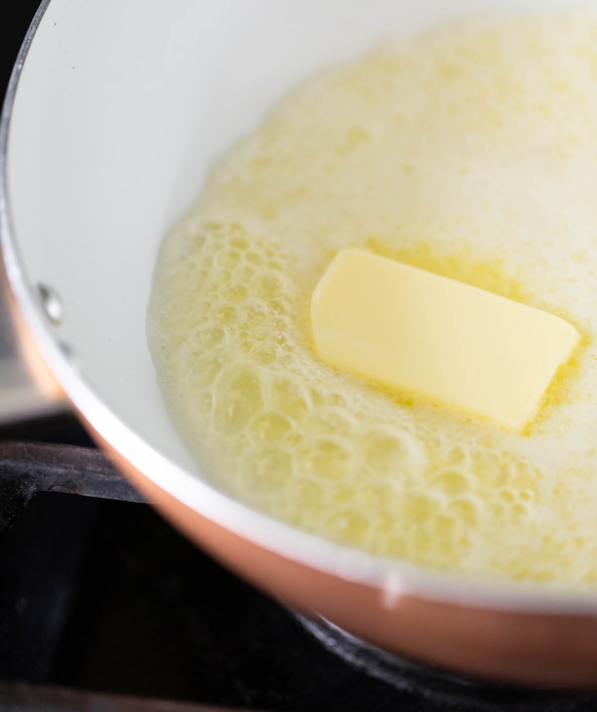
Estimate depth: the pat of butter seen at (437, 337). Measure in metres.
Looks like 0.248 m.

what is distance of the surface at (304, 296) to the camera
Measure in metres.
Close to 0.264 m.

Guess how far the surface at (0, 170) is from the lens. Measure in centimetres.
The camera is 21.4 cm from the surface at (0, 170).

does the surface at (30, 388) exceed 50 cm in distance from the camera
Nope

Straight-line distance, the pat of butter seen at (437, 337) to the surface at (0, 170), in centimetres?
Close to 9.3 cm.

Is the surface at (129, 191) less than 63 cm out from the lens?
Yep

